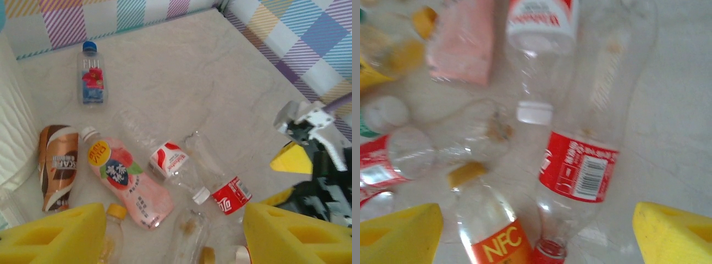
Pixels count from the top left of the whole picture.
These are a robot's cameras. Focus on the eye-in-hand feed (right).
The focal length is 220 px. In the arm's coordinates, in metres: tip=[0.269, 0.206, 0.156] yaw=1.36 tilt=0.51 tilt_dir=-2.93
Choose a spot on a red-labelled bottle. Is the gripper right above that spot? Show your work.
Red-labelled bottle: at (580, 170)
Going straight down, the gripper lands at: (559, 177)
Offset right in the picture ≈ 0.016 m
Offset up in the picture ≈ 0.006 m
Picture right, in the arm's axes = (cos(yaw), sin(yaw)) = (cos(1.36), sin(1.36)) = (0.209, 0.978)
Picture up, in the arm's axes = (-sin(yaw), cos(yaw)) = (-0.978, 0.209)
Move = offset right × picture right + offset up × picture up = 0.016 × (0.209, 0.978) + 0.006 × (-0.978, 0.209) = (-0.003, 0.017) m
Goal = tip + move = (0.269, 0.206) + (-0.003, 0.017) = (0.266, 0.223) m
Length of the move = √((-0.003)² + 0.017²) = 0.017 m
Lined up (within 0.02 m)? 0.017 < 0.02, so yes
